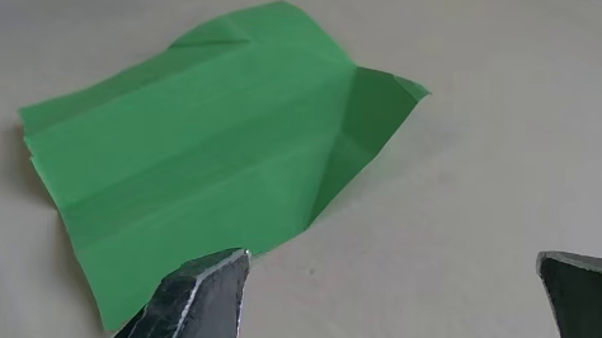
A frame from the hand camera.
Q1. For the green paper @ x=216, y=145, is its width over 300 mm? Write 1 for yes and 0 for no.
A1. 0

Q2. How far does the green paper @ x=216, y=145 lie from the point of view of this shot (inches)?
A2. 8.7

